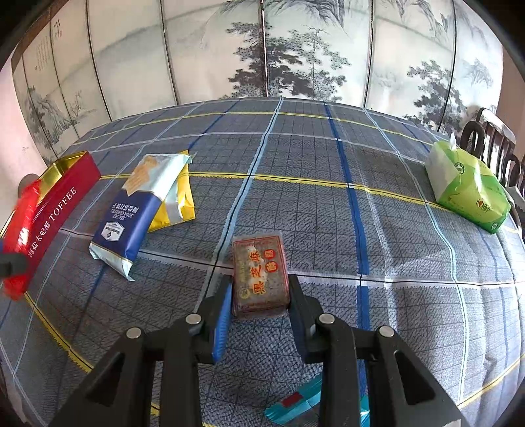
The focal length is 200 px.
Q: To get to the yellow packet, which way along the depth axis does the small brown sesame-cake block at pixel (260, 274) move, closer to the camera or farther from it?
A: farther
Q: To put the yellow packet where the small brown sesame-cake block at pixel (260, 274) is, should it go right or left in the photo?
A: right
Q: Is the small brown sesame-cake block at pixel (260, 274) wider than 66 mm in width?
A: no
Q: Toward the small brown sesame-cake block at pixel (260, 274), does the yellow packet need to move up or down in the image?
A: down
